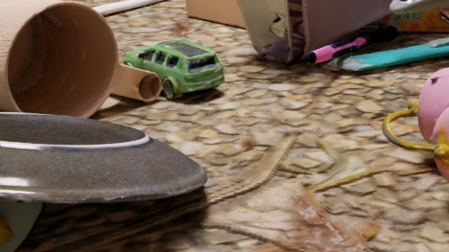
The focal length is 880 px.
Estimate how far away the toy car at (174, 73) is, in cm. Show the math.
Opposite edges: (123, 61), (224, 80)
Physical size across the line of sight ≈ 7.7 cm
Size in the image = √((224 - 123)² + (80 - 61)²) = 103 px
Depth = focal length · physical size / size in the image = 880 · 7.7 / 103 = 65.8 cm
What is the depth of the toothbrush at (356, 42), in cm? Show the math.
Opposite edges: (304, 59), (395, 27)
Physical size across the line of sight ≈ 8.0 cm
Size in the image = √((395 - 304)² + (59 - 27)²) = 96 px
Depth = focal length · physical size / size in the image = 880 · 8.0 / 96 = 73.3 cm
